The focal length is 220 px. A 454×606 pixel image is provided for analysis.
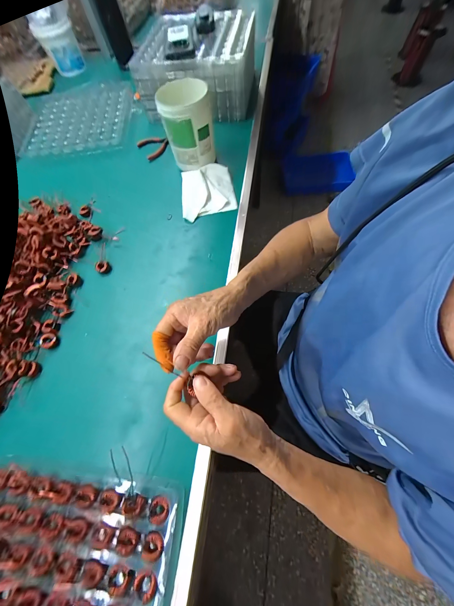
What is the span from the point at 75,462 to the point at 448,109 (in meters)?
0.551

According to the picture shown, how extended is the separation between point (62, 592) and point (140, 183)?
2.248 feet

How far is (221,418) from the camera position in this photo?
0.222 m

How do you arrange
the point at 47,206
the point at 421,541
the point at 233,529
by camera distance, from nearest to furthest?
the point at 421,541, the point at 47,206, the point at 233,529

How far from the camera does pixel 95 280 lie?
0.444 metres

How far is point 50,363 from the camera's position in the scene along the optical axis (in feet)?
1.263

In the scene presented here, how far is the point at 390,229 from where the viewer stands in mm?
195

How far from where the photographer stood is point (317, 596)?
0.724 metres

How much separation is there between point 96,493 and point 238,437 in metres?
0.229

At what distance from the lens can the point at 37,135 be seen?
61.7cm

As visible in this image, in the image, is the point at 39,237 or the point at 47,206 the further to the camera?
the point at 47,206

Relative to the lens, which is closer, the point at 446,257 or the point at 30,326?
the point at 446,257

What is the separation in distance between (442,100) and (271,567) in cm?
123.6

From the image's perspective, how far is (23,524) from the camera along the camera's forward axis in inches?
11.15

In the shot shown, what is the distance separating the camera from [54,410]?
0.352m

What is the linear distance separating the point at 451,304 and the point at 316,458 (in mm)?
233

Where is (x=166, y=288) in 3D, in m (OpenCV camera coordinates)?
(-0.115, -0.027, 0.420)

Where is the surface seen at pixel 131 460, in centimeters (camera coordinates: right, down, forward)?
(-13.0, 21.5, 30.2)

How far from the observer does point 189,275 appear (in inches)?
17.05

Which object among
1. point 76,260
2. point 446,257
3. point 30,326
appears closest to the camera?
point 446,257

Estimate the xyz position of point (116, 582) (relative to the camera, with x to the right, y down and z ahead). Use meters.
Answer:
(-0.128, 0.324, 0.257)

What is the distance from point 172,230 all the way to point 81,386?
341 mm

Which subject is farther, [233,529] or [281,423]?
[233,529]
